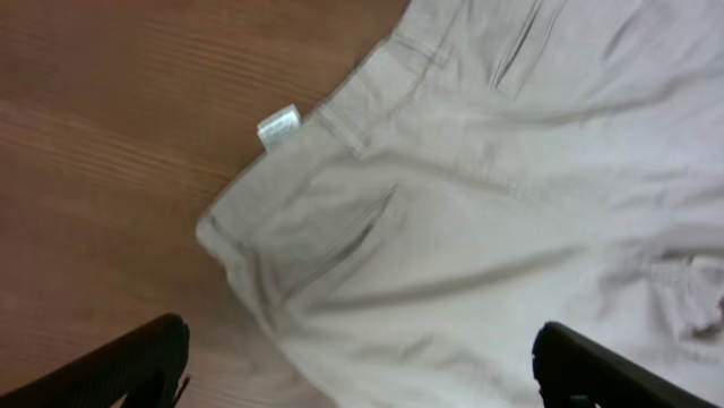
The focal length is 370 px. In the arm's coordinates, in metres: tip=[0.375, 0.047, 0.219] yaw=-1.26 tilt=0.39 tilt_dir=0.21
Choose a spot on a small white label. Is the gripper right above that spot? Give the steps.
Small white label: pixel (277, 126)
Where the gripper would land: (350, 225)
Gap right in the image ~ -0.063 m
Gap up in the image ~ 0.084 m
Image right, in the arm's axes = (cos(yaw), sin(yaw)) = (cos(-1.26), sin(-1.26)) = (0.306, -0.952)
Image up, in the arm's axes = (-sin(yaw), cos(yaw)) = (0.952, 0.306)
Move = gap right * image right + gap up * image up = -0.063 * (0.306, -0.952) + 0.084 * (0.952, 0.306) = (0.061, 0.086) m
Target = tip + move = (0.375, 0.047) + (0.061, 0.086) = (0.436, 0.133) m
Length of the move = sqrt(0.061**2 + 0.086**2) = 0.105 m
Lined up (within 0.02 m)? 0.105 >= 0.02, so no
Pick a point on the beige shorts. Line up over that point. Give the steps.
Beige shorts: pixel (471, 205)
Where the gripper would land: (350, 225)
Gap right in the image ~ 0.106 m
Gap up in the image ~ 0.019 m
Image right, in the arm's axes = (cos(yaw), sin(yaw)) = (cos(-1.26), sin(-1.26)) = (0.306, -0.952)
Image up, in the arm's axes = (-sin(yaw), cos(yaw)) = (0.952, 0.306)
Move = gap right * image right + gap up * image up = 0.106 * (0.306, -0.952) + 0.019 * (0.952, 0.306) = (0.051, -0.095) m
Target = tip + move = (0.375, 0.047) + (0.051, -0.095) = (0.426, -0.048) m
Length of the move = sqrt(0.051**2 + (-0.095)**2) = 0.108 m
Lined up before the move (within 0.02 m)? 0.108 >= 0.02, so no
